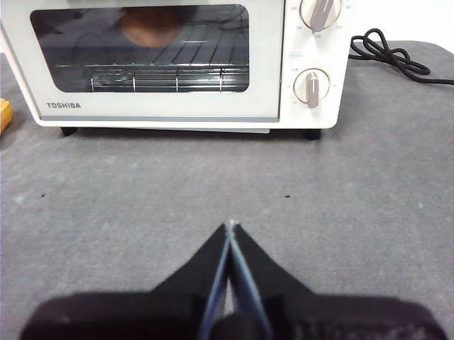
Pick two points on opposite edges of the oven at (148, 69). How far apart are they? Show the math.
True size: about 35.9 cm
Opposite edges: (12, 69), (345, 69)
Size in the image = 345 - 12 = 333 px
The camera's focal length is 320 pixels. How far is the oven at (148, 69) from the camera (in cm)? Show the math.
Depth = focal length * true size / size in the image = 320 * 35.9 / 333 = 34.5 cm
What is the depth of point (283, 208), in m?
0.301
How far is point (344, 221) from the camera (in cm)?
28.6
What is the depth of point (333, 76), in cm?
32.8
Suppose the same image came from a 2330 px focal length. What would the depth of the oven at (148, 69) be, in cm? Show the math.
Depth = focal length * true size / size in the image = 2330 * 35.9 / 333 = 251.2 cm
